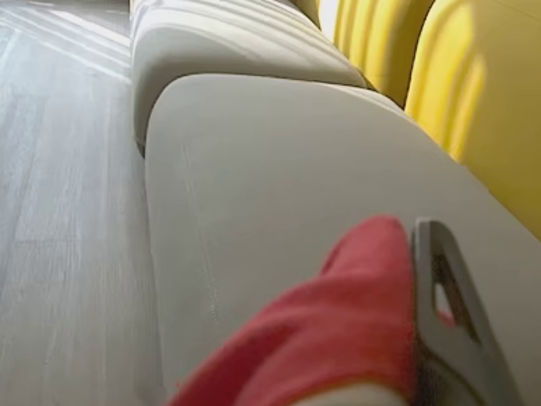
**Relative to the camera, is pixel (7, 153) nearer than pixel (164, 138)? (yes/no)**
no

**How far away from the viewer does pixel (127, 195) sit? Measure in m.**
1.83

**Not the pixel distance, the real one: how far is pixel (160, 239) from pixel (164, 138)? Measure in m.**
0.27

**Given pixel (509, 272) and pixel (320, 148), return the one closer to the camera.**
pixel (509, 272)

